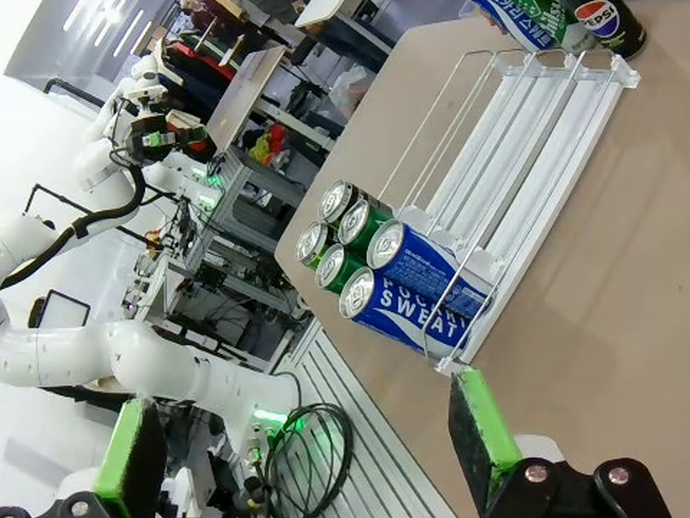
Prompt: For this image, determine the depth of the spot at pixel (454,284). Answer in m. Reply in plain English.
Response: The estimated depth of the spot at pixel (454,284) from the camera is 0.50 meters.

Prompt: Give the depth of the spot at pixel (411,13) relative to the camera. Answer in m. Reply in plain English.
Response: Looking through the camera, the spot at pixel (411,13) is about 3.67 meters away.

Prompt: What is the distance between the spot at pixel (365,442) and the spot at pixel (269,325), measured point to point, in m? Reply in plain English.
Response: The distance separating the spot at pixel (365,442) and the spot at pixel (269,325) is roughly 2.47 meters.

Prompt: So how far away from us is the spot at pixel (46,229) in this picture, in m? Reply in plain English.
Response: The camera sees the spot at pixel (46,229) at a depth of 0.92 meters.

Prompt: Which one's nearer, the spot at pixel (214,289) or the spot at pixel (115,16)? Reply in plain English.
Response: In the comparison between the spot at pixel (214,289) and the spot at pixel (115,16), the closer to the camera is the spot at pixel (214,289).

